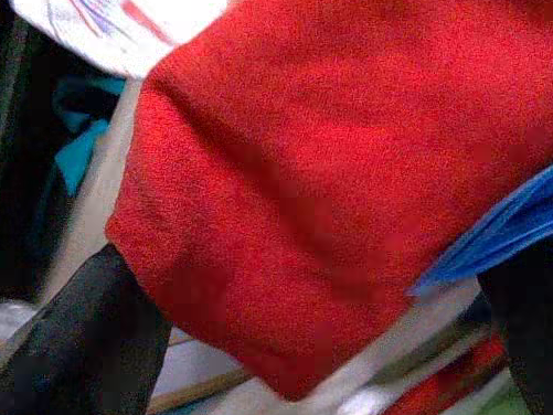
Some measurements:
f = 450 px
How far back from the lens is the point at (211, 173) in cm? 7.2
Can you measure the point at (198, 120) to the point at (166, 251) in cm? 2.1
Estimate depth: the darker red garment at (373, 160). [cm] 7.0
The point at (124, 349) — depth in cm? 7.1
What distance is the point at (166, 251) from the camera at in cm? 7.3
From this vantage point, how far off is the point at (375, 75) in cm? 6.8
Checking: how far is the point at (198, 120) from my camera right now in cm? 7.1
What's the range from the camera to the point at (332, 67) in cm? 6.8
